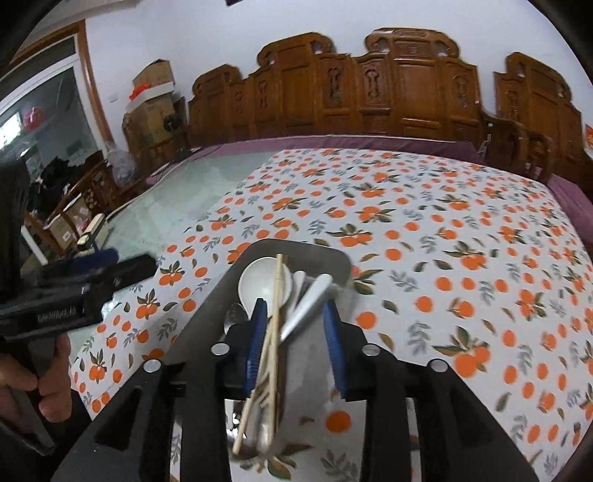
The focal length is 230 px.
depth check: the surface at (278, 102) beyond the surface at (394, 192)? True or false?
True.
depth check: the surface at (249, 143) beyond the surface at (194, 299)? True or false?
True.
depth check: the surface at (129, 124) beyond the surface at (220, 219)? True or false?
True.
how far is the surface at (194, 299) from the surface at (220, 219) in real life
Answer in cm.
19.2
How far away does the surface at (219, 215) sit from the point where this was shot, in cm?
44.2
